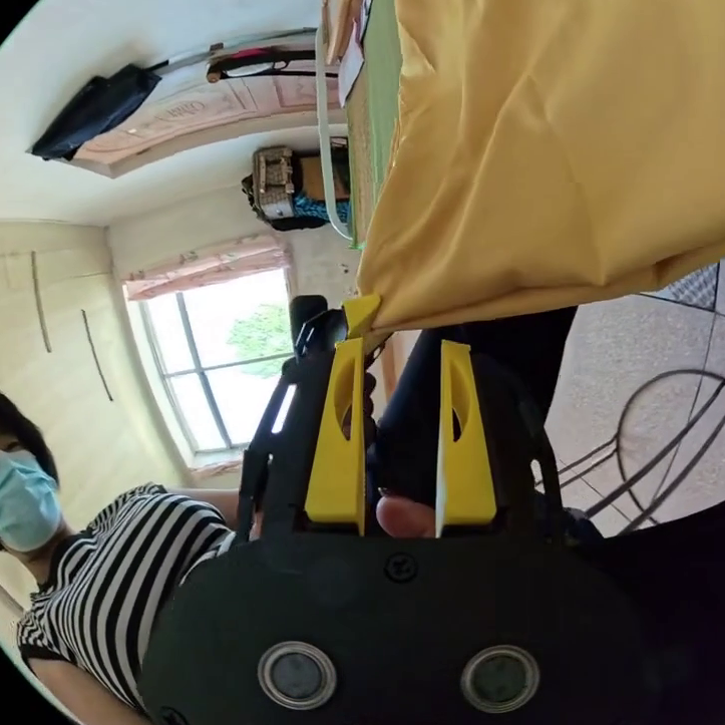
closer one (the point at (333, 295), the point at (212, 404)) - The point at (333, 295).
the point at (305, 188) vs the point at (438, 562) depth delta - 1.84m.
the point at (188, 285) camera depth - 2.50m.
sensor-to-point at (209, 395) distance - 3.22m.
estimated depth of the point at (287, 169) - 1.75m.
